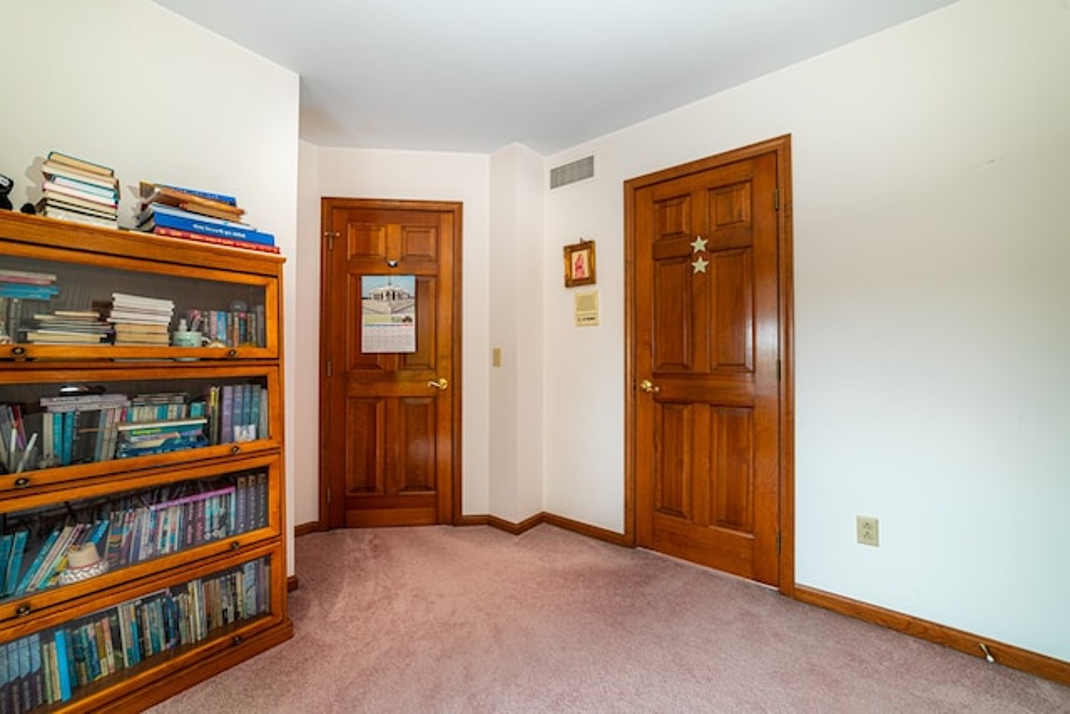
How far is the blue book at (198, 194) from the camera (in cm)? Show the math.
Edges: (159, 185), (237, 204)
True size ≈ 31.1 cm
Size in the image = √((237 - 159)² + (204 - 185)²) = 80 px
Focal length ≈ 430 px
Distance = focal length × true size / size in the image = 430 × 31.1 / 80 = 167.2 cm
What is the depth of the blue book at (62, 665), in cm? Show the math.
Edges: (60, 629), (67, 700)
True size ≈ 21.1 cm
Size in the image = √((67 - 60)² + (700 - 629)²) = 71 px
Distance = focal length × true size / size in the image = 430 × 21.1 / 71 = 127.8 cm
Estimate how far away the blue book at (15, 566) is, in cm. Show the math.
Edges: (19, 530), (5, 596)
True size ≈ 18.8 cm
Size in the image = √((19 - 5)² + (596 - 530)²) = 67 px
Distance = focal length × true size / size in the image = 430 × 18.8 / 67 = 120.7 cm
